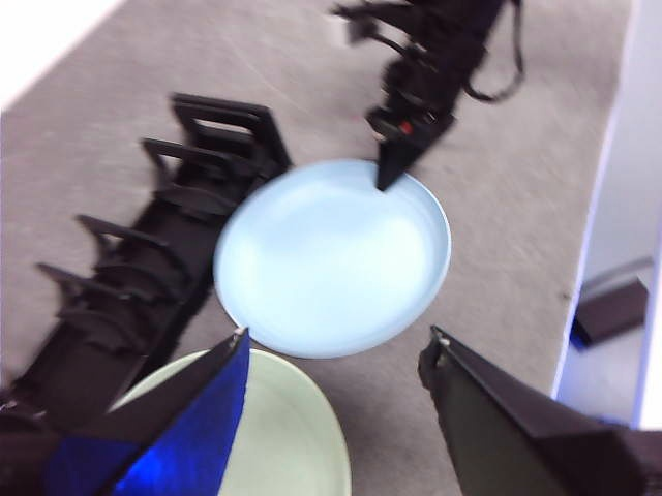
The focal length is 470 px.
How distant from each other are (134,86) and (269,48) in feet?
0.627

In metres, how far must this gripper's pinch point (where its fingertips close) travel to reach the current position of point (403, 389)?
0.235

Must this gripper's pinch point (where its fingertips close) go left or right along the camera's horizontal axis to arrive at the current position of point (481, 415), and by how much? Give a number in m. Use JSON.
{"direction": "right", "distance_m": 0.029}

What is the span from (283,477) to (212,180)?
289 millimetres

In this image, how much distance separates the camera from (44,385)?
40.5 centimetres

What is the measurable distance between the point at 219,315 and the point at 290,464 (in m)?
0.146

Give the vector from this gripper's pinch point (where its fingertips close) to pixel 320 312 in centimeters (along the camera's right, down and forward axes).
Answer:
(-1.6, 2.7, 26.2)

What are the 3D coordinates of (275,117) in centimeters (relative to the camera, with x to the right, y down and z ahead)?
(-7.4, -15.4, 54.9)

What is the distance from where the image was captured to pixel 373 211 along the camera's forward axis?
440mm

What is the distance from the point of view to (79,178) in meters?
0.560

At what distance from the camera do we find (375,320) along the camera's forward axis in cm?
38.0

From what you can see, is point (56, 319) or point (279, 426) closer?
point (279, 426)

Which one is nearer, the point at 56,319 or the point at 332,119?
the point at 56,319

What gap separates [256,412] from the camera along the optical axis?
35.8 cm

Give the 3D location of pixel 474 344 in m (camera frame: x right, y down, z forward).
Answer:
(0.103, 0.073, 0.357)

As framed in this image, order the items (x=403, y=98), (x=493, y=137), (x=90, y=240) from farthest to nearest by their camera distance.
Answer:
(x=90, y=240), (x=493, y=137), (x=403, y=98)

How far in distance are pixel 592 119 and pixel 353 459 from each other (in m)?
0.378

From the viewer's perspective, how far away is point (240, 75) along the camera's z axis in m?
0.606

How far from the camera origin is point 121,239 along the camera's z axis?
44.5cm

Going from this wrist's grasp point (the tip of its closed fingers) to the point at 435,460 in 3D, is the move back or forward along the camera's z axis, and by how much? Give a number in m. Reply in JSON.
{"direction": "forward", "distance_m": 0.186}

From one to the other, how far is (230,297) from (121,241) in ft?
0.421

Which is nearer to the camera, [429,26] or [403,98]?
[429,26]

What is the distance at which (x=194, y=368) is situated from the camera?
4.11 inches

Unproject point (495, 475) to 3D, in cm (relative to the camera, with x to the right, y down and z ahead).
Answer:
(3.0, 4.4, 9.0)

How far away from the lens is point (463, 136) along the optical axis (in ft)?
1.552

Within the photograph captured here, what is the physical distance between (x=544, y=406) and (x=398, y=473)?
0.263 meters

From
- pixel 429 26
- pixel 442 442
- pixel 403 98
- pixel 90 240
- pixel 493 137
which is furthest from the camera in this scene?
pixel 90 240
